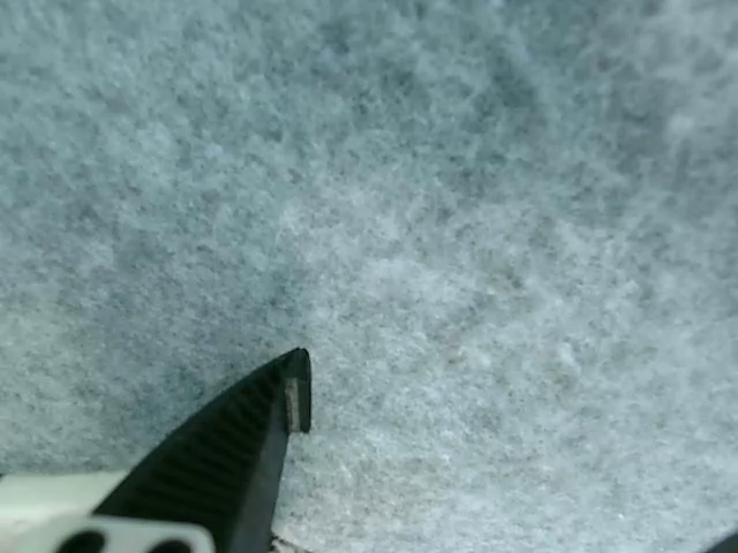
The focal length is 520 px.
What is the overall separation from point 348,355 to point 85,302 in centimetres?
6.6

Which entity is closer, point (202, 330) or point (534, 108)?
point (534, 108)

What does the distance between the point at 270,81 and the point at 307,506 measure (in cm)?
12.1

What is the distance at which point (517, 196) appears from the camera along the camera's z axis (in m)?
0.112

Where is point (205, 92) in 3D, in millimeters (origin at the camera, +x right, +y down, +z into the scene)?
(-31, -36, 104)

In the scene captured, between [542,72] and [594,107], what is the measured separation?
1.3cm

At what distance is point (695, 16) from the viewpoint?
9.4 cm

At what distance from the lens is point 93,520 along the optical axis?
74 millimetres

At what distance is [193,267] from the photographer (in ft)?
0.403

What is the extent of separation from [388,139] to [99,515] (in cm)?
8.2

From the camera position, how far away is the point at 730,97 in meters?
0.100

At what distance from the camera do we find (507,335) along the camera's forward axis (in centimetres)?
12.8

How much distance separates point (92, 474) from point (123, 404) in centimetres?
3.1

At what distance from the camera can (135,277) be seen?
125 mm

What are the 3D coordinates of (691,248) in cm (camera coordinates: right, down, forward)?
(7.3, -0.5, 11.6)

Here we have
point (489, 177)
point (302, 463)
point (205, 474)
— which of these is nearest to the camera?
point (205, 474)

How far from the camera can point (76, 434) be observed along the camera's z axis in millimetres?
148

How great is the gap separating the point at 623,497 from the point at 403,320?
0.290 ft

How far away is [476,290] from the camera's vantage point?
0.123 m

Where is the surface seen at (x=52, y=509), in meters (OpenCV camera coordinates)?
(-0.089, 0.069, 0.151)

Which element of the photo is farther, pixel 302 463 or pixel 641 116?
pixel 302 463

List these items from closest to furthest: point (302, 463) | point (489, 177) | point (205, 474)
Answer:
point (205, 474) → point (489, 177) → point (302, 463)

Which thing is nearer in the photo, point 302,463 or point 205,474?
point 205,474
